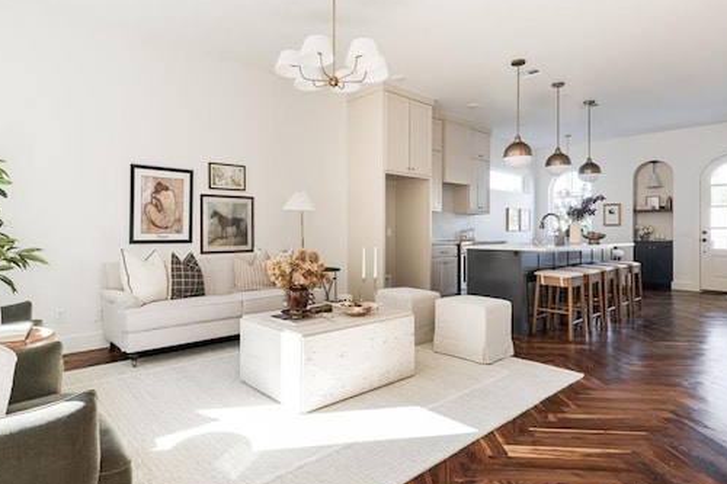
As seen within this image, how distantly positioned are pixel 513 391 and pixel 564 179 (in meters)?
8.49

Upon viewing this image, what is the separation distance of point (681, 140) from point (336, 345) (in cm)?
893

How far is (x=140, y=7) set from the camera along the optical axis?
143 inches

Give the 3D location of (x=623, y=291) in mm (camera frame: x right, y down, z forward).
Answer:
(3439, 654, 6163)

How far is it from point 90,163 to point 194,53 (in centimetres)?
166

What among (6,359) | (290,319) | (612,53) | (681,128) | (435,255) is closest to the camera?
(6,359)

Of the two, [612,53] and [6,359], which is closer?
[6,359]

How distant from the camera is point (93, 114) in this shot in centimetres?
394

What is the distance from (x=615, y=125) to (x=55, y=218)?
886 centimetres

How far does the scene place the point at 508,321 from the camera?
4006mm

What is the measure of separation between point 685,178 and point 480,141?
405 centimetres

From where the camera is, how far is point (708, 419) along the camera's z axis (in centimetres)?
282

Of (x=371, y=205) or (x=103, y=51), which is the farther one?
(x=371, y=205)

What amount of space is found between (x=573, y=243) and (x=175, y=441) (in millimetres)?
5304

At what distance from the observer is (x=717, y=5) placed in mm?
3938

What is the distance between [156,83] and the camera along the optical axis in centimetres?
433

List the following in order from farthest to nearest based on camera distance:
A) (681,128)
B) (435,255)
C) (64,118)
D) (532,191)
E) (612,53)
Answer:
(532,191)
(681,128)
(435,255)
(612,53)
(64,118)

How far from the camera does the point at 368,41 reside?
295 centimetres

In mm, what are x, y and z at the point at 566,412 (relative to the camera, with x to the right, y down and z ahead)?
(1252, 1060, 2865)

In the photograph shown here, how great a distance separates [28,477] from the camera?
1076 millimetres

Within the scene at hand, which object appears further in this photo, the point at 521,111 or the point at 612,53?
the point at 521,111

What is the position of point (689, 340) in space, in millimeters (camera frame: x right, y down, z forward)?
(3273, 994, 4729)

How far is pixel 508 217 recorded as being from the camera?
9.73 meters
